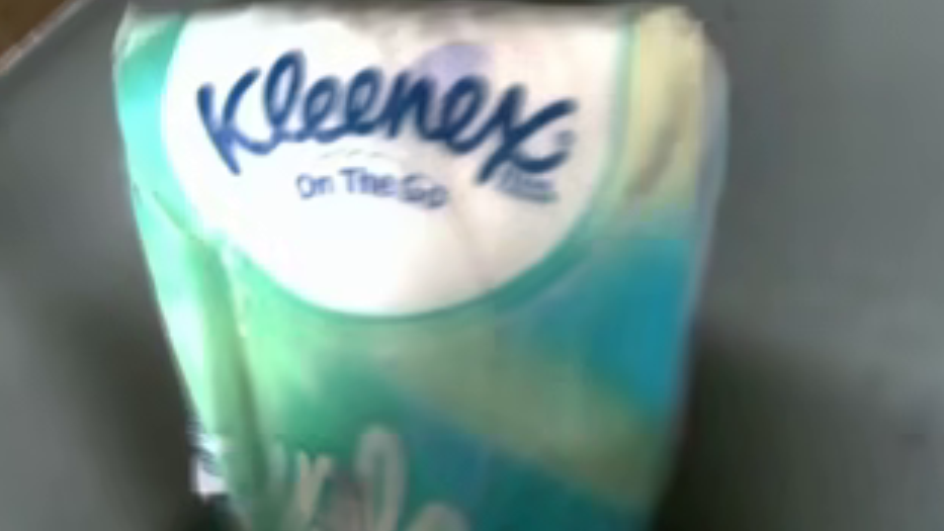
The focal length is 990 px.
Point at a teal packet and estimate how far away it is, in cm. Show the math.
Pixel: (429, 171)
Edges: (183, 376), (681, 376)
Span in the image = 681 - 183 = 498 px
Real span ~ 3.8 cm
Depth = focal length * real span / span in the image = 990 * 3.8 / 498 = 7.6 cm
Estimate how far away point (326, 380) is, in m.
0.073
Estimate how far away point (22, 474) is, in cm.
11.8
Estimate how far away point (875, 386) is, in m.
0.091
